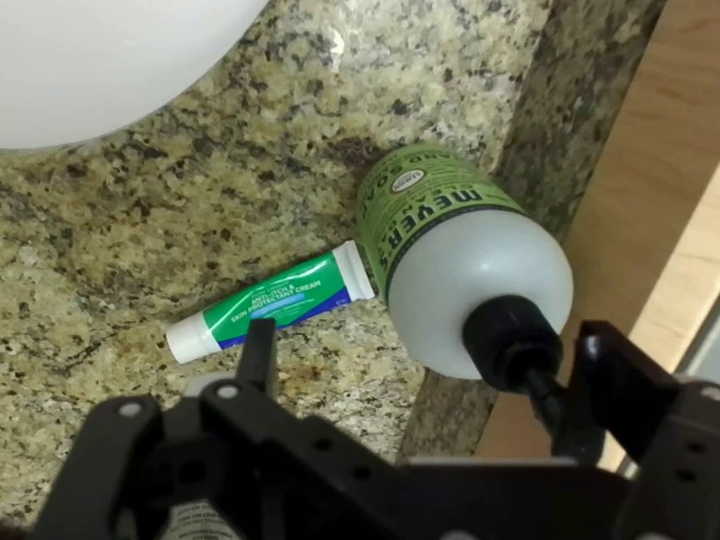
Which has the larger distance to the camera, the pump near (513, 341) or the green cream tube near (279, 304)? Reply in plain English.
=> Of the pump near (513, 341) and the green cream tube near (279, 304), the one sitting further away is the green cream tube.
How much distance lies between the point at (422, 276) and the point at (441, 242), point to point? Reply in plain English.
=> The point at (422, 276) and the point at (441, 242) sit about 1.3 cm from each other.
Please tell me the depth of the point at (422, 276) as seen from the camera. Reply in plain English.
=> Along the camera's viewing axis, the point at (422, 276) is 18.9 cm out.
Not the pixel distance, the real one: how far is the pump near (513, 341) from the green cream tube near (279, 304)? Reply in plain English.
=> Between the pump near (513, 341) and the green cream tube near (279, 304), the distance is 16.8 cm.
Range to the point at (70, 399)? Reply in plain English.
=> The distance between the camera and the point at (70, 399) comes out to 32.4 cm.
What's the distance to the point at (303, 184) from the camera position? Reply in plain English.
=> The range from the camera to the point at (303, 184) is 29.0 cm.
Less than 5 cm from the camera: is that where the point at (306, 438) is?
=> no
How do the point at (408, 453) and the point at (514, 218) compare, which is closer to the camera? Reply in plain English.
=> Between the point at (408, 453) and the point at (514, 218), the lens is nearest to the point at (514, 218).
